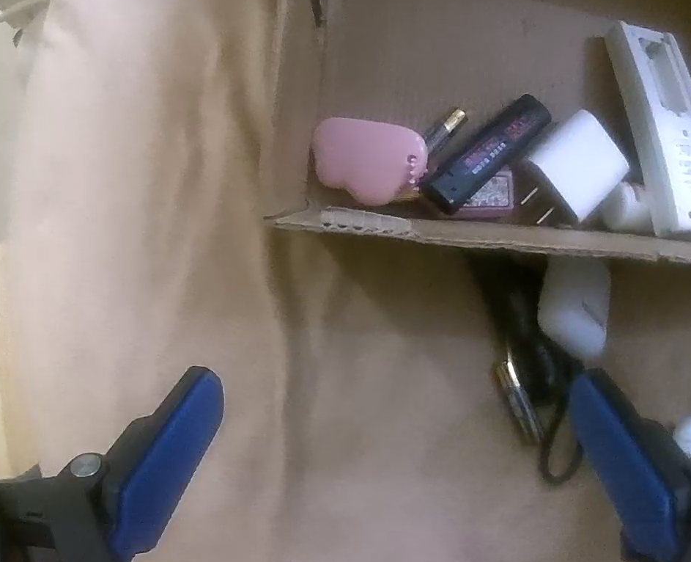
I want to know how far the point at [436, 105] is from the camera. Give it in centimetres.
Around 20.3 centimetres

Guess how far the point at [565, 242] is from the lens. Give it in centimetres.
Around 12.6 centimetres

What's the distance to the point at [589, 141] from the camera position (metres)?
Around 0.182 metres

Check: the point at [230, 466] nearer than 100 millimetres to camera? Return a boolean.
False

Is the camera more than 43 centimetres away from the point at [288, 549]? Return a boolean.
False

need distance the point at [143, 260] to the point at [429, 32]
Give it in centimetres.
Around 17.7 centimetres

